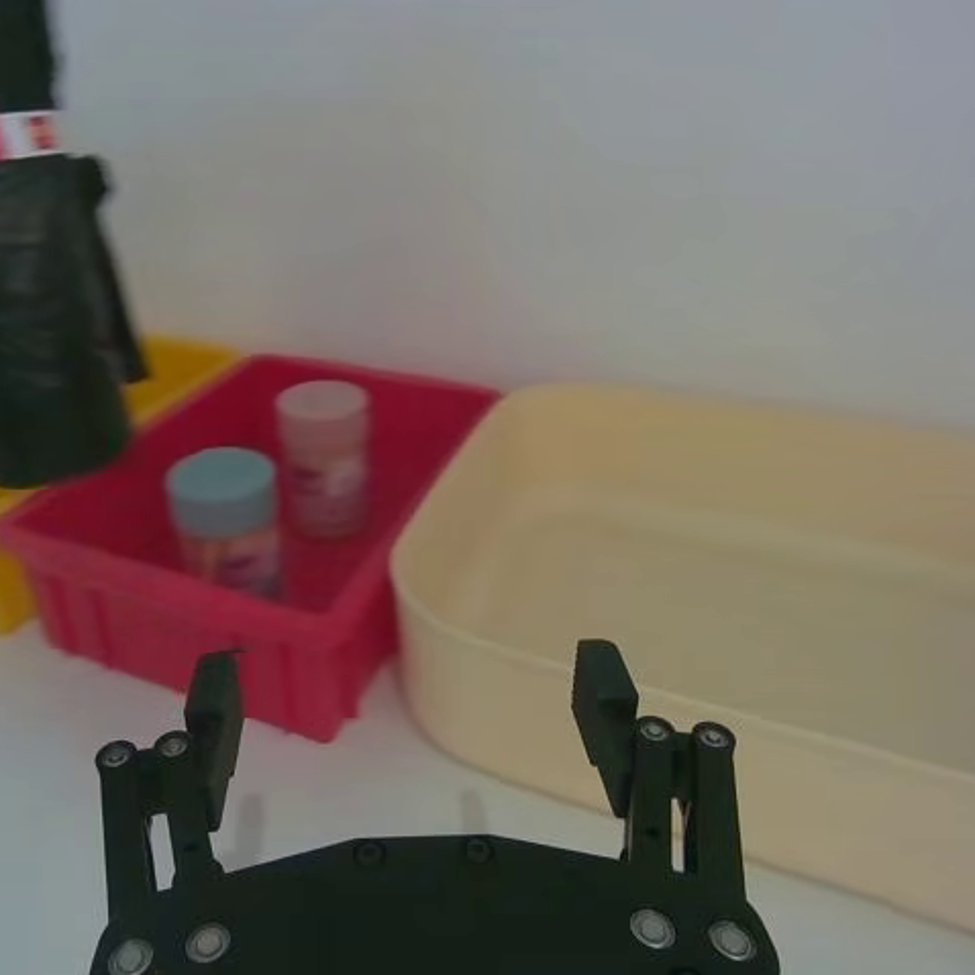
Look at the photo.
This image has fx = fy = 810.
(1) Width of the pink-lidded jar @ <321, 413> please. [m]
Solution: 0.047 meters.
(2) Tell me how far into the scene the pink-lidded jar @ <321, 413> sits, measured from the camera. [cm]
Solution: 44.1 centimeters.
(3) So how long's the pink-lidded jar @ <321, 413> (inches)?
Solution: 3.6 inches.
